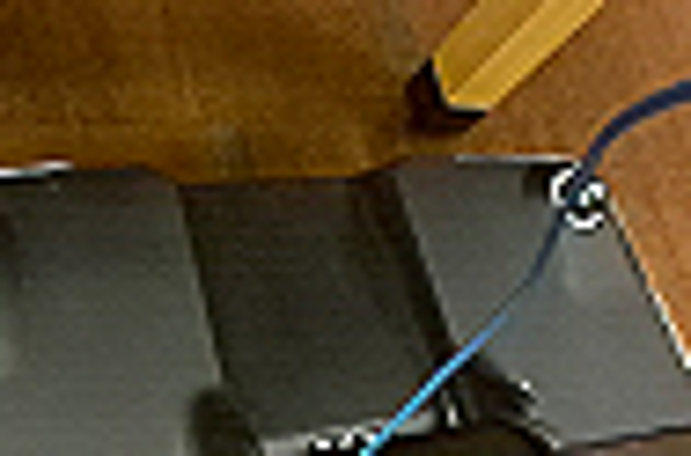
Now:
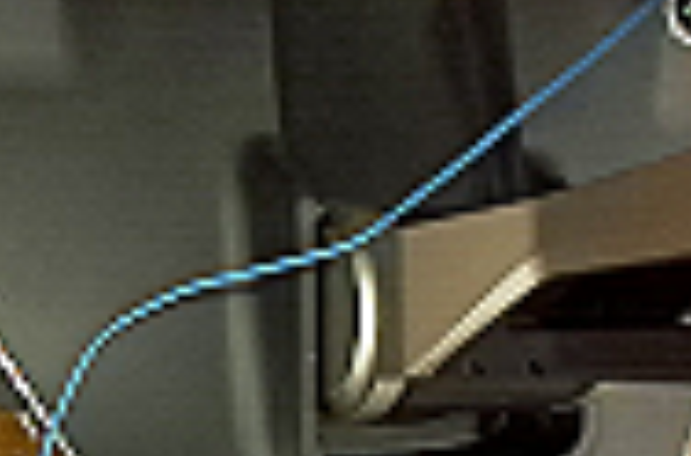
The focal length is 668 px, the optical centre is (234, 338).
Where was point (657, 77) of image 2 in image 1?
[564, 263]
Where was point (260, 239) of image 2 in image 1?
out of view
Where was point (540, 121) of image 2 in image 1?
[467, 321]
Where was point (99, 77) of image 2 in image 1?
[42, 365]
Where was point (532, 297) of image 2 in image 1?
out of view
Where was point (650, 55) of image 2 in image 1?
[553, 241]
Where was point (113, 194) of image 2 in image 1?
out of view
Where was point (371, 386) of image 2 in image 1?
out of view
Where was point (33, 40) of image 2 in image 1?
out of view
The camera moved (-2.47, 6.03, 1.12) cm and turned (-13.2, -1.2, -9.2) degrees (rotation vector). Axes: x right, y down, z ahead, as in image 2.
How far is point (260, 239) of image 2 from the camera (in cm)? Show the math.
Match in image 1: out of view, so can't triangulate
Depth ~ 39.4 cm
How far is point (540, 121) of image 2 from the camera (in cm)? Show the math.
Match in image 1: (467, 321)
Lens distortion: small
With the camera's turn undone = (467, 321) rotated by (13.2, 1.2, 9.2) degrees = (502, 204)
Parallax in y = 204 - 121 = 83 px
Pixels from centre = 204 - 338 = -134 px
Depth = (focal length * move down - pixels from centre * move ahead) / parallax = (668 * 6.03 - (-134) * 1.12) / 83 = (4028.04 - (-150.08)) / 83 = 4178.12 / 83 = 50.3 cm
